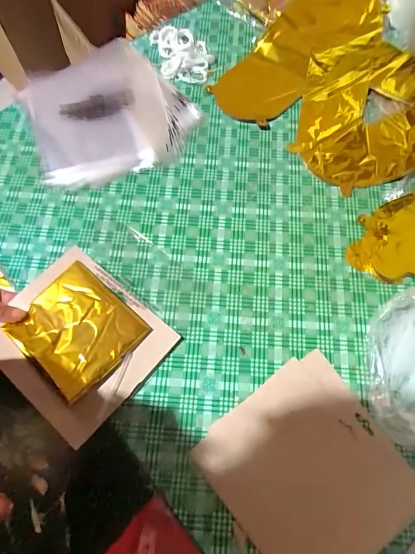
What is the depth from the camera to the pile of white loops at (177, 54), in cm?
59.8
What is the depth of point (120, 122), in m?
0.542
